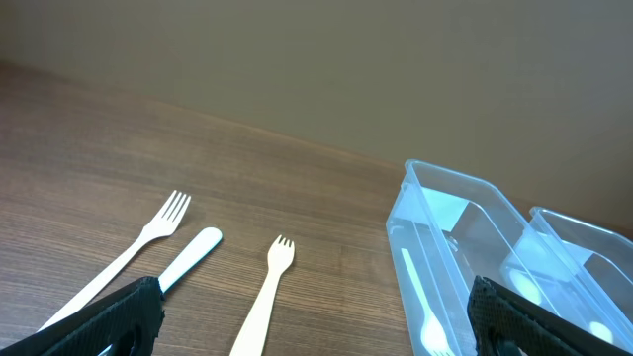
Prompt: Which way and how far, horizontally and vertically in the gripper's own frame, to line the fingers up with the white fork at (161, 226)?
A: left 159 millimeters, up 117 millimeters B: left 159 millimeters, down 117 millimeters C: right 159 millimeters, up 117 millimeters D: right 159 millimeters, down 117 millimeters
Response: B: left 159 millimeters, down 117 millimeters

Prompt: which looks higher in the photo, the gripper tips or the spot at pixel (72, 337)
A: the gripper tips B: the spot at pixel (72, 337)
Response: A: the gripper tips

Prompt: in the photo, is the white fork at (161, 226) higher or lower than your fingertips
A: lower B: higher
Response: B: higher

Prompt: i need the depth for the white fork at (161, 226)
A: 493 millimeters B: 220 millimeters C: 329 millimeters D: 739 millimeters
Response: C: 329 millimeters

